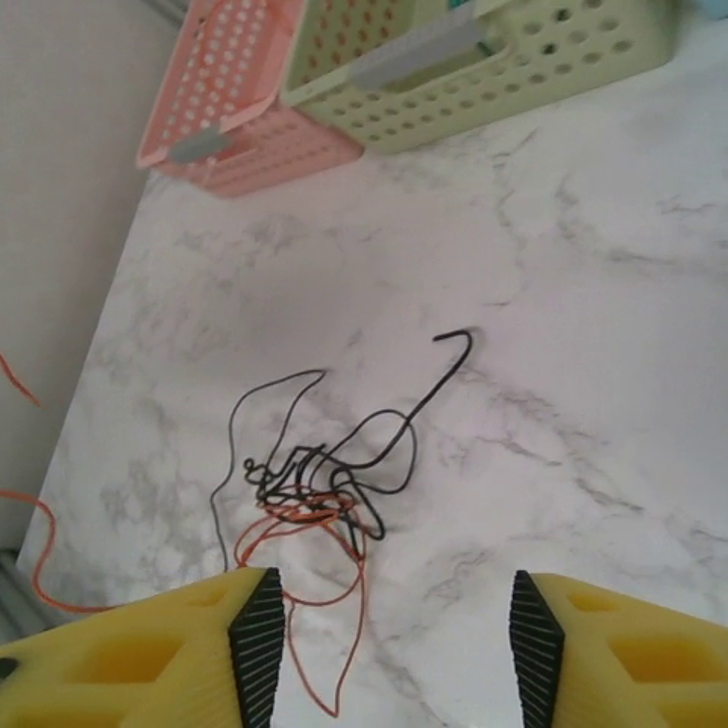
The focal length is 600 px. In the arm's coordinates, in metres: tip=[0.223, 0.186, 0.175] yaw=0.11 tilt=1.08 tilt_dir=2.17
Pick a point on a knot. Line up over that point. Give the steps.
Knot: pixel (311, 486)
Spot straight below the gripper: (714, 624)
Error right in the image: about -0.210 m
Error up in the image: about 0.082 m
Image right, in the arm's axes = (cos(yaw), sin(yaw)) = (cos(0.11), sin(0.11)) = (0.994, 0.110)
Image up, in the arm's axes = (-sin(yaw), cos(yaw)) = (-0.110, 0.994)
Move = error right * image right + error up * image up = -0.210 * (0.994, 0.110) + 0.082 * (-0.110, 0.994) = (-0.218, 0.058) m
Target = tip + move = (0.223, 0.186) + (-0.218, 0.058) = (0.005, 0.244) m
Length of the move = sqrt((-0.218)^2 + 0.058^2) = 0.226 m
Lined up to begin with (within 0.02 m)? 0.226 >= 0.02, so no
